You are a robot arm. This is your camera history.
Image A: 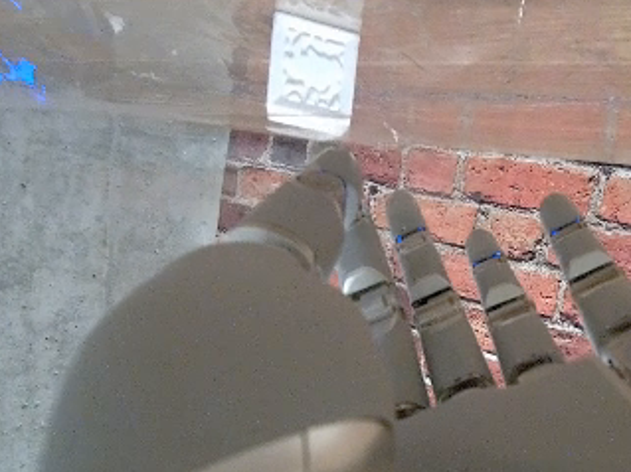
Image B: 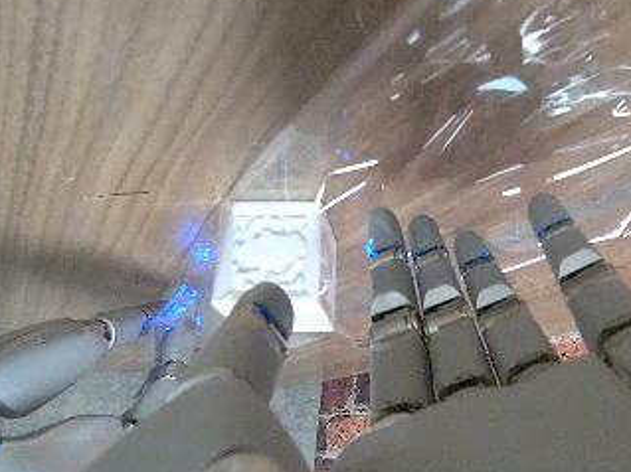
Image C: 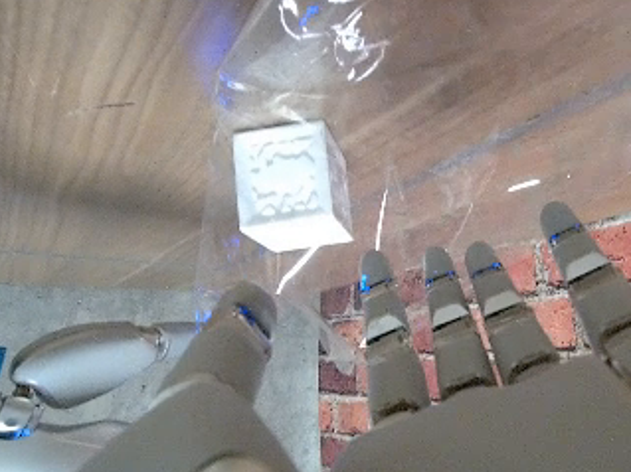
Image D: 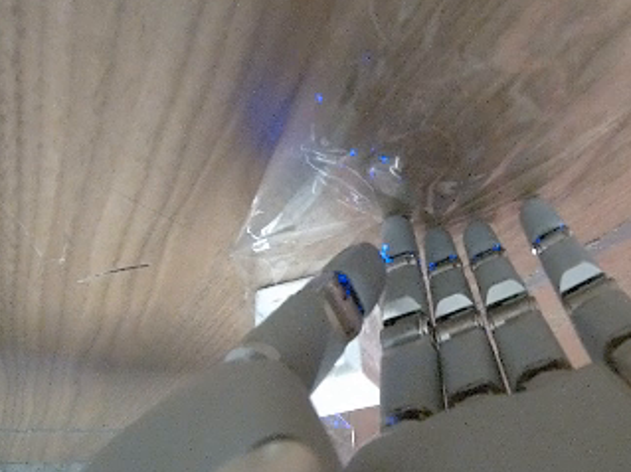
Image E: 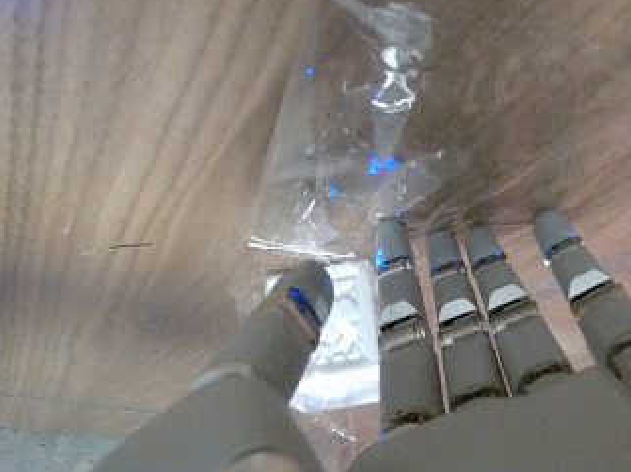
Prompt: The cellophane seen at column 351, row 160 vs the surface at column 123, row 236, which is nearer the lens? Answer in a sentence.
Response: Measured from the camera, the closer of the cellophane seen at column 351, row 160 and the surface at column 123, row 236 is the cellophane seen at column 351, row 160.

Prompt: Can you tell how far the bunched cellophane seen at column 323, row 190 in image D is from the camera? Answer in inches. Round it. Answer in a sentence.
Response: The distance from the camera to the bunched cellophane seen at column 323, row 190 in image D is 6 inches.

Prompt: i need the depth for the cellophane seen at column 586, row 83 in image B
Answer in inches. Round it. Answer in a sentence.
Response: The camera is separated from the cellophane seen at column 586, row 83 in image B by 6 inches.

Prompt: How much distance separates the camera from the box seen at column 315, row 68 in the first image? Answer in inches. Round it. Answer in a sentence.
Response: The z-distance from the camera to the box seen at column 315, row 68 in the first image is 12 inches.

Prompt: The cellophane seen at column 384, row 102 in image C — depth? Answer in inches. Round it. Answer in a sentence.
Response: The depth of the cellophane seen at column 384, row 102 in image C is 9 inches.

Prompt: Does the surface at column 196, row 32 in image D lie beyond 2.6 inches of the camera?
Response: yes

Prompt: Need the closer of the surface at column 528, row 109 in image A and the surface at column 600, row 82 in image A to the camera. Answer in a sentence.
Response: Of the surface at column 528, row 109 in image A and the surface at column 600, row 82 in image A, the camera is closer to the surface at column 600, row 82 in image A.

